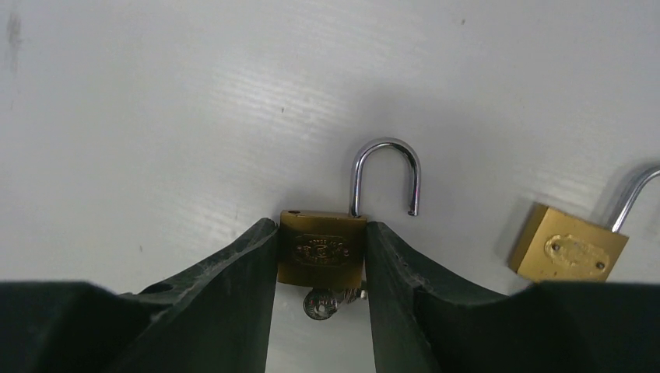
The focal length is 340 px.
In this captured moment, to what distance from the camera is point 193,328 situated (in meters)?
0.055

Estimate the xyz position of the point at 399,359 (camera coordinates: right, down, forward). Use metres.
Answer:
(0.018, 0.043, 0.082)

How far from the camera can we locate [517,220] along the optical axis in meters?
0.146

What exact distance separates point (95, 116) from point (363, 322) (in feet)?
0.517

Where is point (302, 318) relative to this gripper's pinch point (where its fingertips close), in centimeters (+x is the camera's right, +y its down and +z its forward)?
(-1.0, 4.6, 1.1)

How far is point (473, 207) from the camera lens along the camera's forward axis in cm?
14.7

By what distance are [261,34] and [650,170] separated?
0.562 ft

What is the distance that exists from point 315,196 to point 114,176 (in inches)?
3.77

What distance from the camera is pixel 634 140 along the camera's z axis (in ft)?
0.452

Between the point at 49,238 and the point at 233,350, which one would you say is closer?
the point at 233,350

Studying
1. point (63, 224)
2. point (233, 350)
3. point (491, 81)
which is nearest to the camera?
point (233, 350)

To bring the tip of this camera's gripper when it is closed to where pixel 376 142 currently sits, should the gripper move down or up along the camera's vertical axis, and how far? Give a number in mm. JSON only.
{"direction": "up", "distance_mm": 36}

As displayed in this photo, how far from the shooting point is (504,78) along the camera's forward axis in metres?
0.138

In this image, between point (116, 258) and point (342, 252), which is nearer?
point (342, 252)

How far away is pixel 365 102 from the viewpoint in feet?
0.471

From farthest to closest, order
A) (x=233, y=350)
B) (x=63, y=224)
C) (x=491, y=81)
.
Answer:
(x=63, y=224)
(x=491, y=81)
(x=233, y=350)

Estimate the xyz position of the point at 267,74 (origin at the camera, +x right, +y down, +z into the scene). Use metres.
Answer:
(-0.026, -0.048, 0.145)

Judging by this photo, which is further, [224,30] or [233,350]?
[224,30]

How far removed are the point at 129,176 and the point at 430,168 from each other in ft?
0.453

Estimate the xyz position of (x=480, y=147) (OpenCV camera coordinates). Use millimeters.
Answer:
(65, -16, 143)

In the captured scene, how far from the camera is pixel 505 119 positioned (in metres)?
0.140

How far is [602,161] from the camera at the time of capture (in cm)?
14.0

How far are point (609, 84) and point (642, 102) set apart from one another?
1.6 centimetres

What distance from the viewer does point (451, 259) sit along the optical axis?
151 millimetres

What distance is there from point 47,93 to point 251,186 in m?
0.104

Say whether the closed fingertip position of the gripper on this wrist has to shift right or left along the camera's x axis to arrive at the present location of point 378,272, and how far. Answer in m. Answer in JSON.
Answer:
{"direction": "right", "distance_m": 0.020}

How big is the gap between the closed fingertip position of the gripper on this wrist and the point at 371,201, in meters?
0.025
